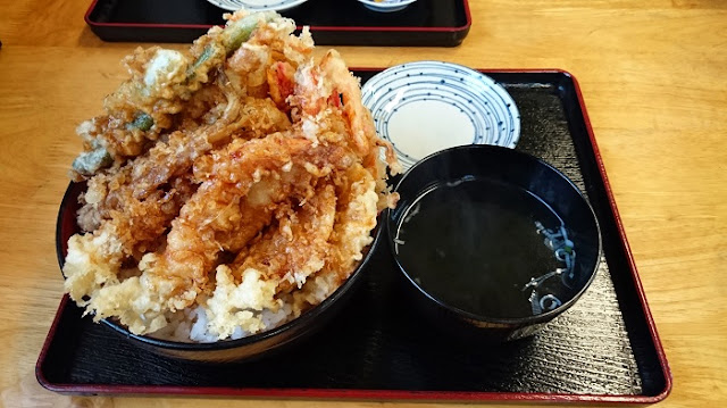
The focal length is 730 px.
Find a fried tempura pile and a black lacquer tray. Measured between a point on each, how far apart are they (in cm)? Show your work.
Fried tempura pile: at (225, 184), depth ≈ 37.8 cm
Black lacquer tray: at (404, 338), depth ≈ 43.8 cm
Gap in the image plane ≈ 13.1 cm
Depth gap = 43.8 − 37.8 = 6.0 cm
Total distance = √(gap in the image plane² + depth gap²) = √(13.1² + 6.0²) = 14.4 cm
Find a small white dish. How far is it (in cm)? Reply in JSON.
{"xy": [440, 109], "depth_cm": 55.5}
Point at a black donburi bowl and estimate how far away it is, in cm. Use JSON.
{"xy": [222, 347], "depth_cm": 36.9}
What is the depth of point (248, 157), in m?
0.38
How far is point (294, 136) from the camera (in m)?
0.39
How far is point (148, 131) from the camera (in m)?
0.41
